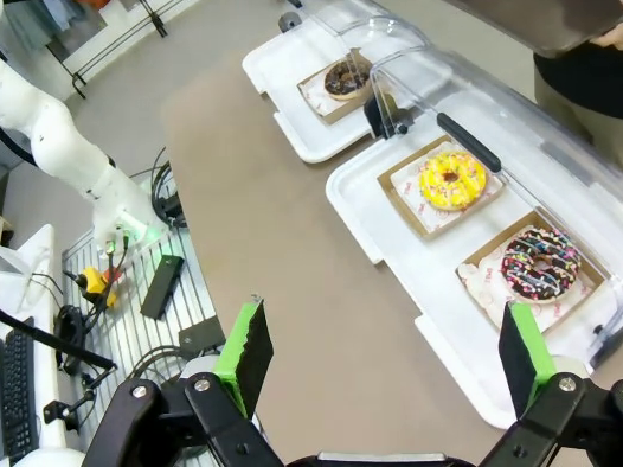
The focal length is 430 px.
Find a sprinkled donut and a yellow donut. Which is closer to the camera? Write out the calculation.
Sprinkled donut: pixel (540, 262), depth ≈ 46.7 cm
Yellow donut: pixel (453, 179), depth ≈ 58.8 cm
Comparison: 46.7 < 58.8
Closer to the camera: sprinkled donut
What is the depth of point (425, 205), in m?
0.603
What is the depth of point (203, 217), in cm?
74.1
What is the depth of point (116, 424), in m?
0.076
